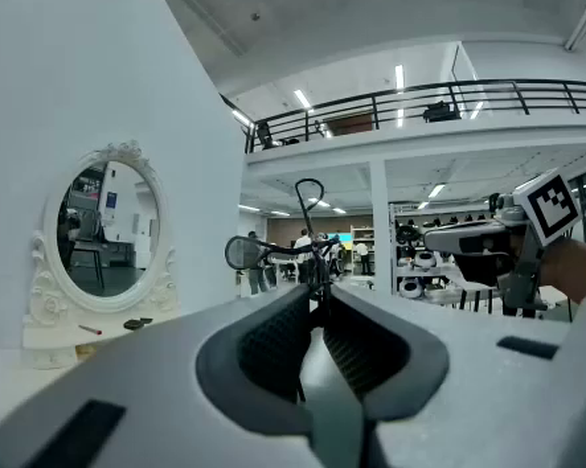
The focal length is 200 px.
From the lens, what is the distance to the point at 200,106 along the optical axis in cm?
100.7

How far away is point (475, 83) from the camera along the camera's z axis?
6.279ft

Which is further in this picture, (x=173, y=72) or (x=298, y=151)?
(x=298, y=151)

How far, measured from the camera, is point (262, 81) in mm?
3925

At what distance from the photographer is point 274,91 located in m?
4.866

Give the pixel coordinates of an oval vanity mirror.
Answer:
(105, 241)

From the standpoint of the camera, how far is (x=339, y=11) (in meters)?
2.368

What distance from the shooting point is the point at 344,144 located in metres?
2.794

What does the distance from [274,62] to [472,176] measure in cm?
526.5

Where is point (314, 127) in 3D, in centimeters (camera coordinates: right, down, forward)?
(38.7, -201.8, 341.4)

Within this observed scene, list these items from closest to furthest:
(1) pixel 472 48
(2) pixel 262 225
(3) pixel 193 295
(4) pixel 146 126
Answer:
(4) pixel 146 126 < (3) pixel 193 295 < (1) pixel 472 48 < (2) pixel 262 225

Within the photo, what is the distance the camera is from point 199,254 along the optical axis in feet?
3.734

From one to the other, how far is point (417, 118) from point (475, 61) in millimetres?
1695

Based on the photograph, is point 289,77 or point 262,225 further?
point 262,225

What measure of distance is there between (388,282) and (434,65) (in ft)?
17.259

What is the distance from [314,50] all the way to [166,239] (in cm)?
454.4

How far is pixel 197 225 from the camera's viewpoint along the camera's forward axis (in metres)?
1.113

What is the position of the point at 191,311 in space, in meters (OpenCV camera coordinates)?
(-0.573, 0.454, 1.086)
